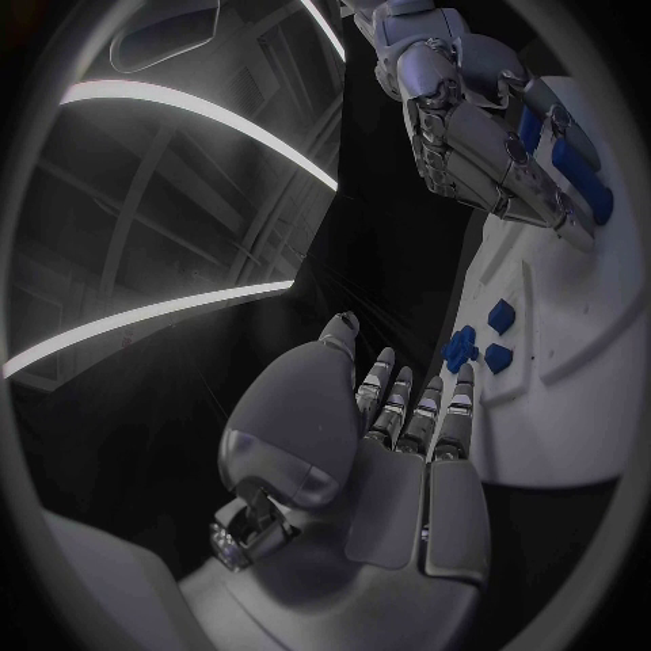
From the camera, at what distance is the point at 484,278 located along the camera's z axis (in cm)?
19.2
